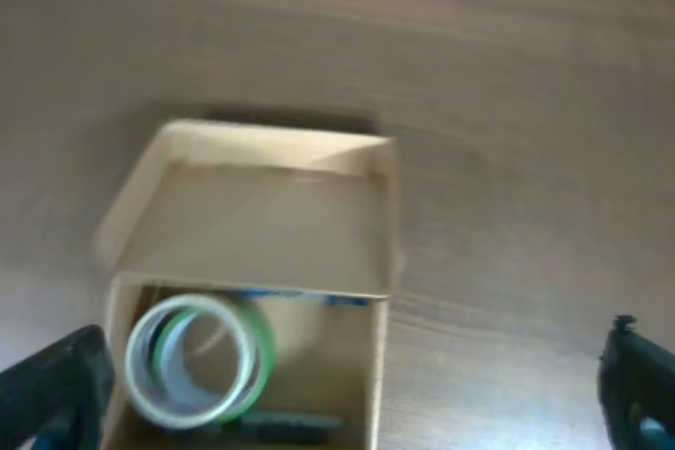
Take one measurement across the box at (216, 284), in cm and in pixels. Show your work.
True size ≈ 19.8 cm
Endpoints: (111, 284), (392, 284)
Size in the image = 392 − 111 = 281 px
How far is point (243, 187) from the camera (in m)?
0.43
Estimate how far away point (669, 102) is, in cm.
48.6
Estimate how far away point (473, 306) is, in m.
0.45
